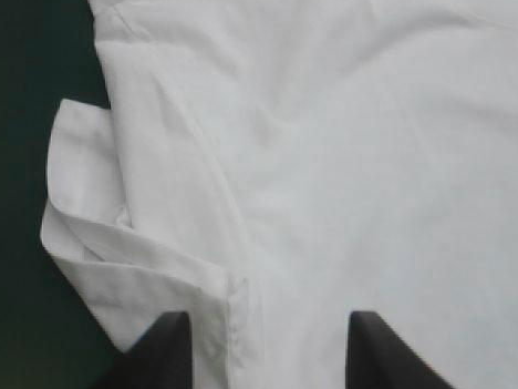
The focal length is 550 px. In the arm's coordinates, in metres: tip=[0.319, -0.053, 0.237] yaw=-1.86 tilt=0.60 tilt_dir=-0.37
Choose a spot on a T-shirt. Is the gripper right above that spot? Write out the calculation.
T-shirt: at (323, 144)
Where the gripper would land: (258, 345)
Error right in the image ≈ 0.040 m
Error up in the image ≈ 0.106 m
Image right, in the arm's axes = (cos(yaw), sin(yaw)) = (cos(-1.86), sin(-1.86)) = (-0.285, -0.958)
Image up, in the arm's axes = (-sin(yaw), cos(yaw)) = (0.958, -0.285)
Move = error right * image right + error up * image up = 0.040 * (-0.285, -0.958) + 0.106 * (0.958, -0.285) = (0.090, -0.069) m
Goal = tip + move = (0.319, -0.053) + (0.090, -0.069) = (0.409, -0.122) m
Length of the move = sqrt(0.090^2 + (-0.069)^2) = 0.113 m
Lined up (within 0.02 m)? 0.113 >= 0.02, so no
